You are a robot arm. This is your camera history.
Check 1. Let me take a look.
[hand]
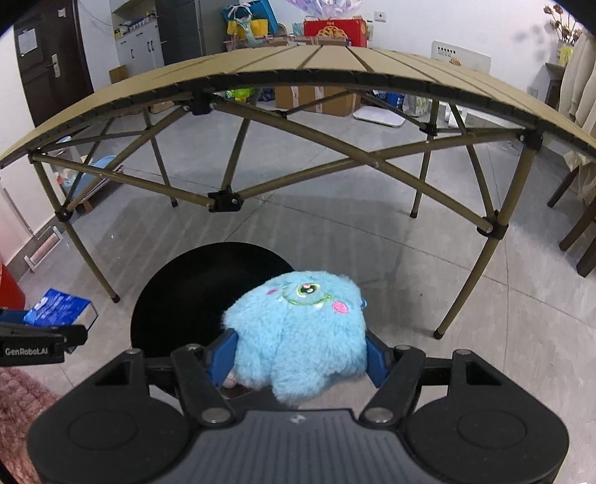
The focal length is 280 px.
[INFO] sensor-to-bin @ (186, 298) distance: 0.40 m
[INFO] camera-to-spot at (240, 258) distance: 0.39 m
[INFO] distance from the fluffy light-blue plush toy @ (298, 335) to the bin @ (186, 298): 0.32 m
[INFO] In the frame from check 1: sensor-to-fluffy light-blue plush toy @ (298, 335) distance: 0.12 m
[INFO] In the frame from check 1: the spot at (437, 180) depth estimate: 0.99 m
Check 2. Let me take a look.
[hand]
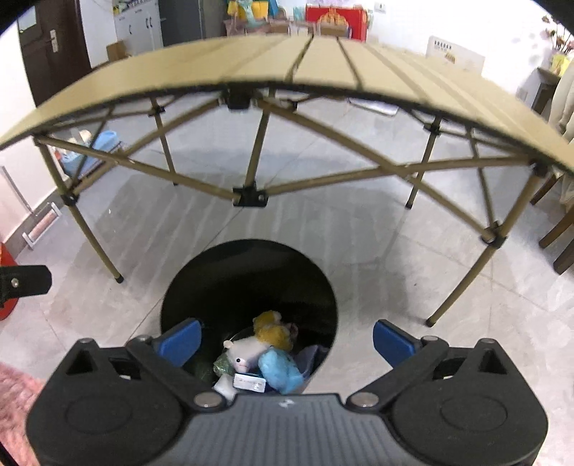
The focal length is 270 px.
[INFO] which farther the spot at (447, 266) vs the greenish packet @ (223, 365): the spot at (447, 266)
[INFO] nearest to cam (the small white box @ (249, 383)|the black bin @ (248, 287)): the small white box
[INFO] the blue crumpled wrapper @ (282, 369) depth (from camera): 0.37 m
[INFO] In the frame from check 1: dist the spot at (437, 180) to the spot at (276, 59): 0.96 m
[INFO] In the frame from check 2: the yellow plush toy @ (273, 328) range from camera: 0.45 m
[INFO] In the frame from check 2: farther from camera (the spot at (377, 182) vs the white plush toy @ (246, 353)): the spot at (377, 182)
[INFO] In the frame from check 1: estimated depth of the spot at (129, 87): 0.30 m
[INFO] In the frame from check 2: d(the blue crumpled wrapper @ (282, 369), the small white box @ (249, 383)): 0.06 m
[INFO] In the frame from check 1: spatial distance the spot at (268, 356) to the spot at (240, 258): 0.28 m
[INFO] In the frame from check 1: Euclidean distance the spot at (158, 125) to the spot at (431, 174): 1.07 m
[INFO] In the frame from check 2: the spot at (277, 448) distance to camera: 0.04 m
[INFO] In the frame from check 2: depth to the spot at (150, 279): 0.65 m
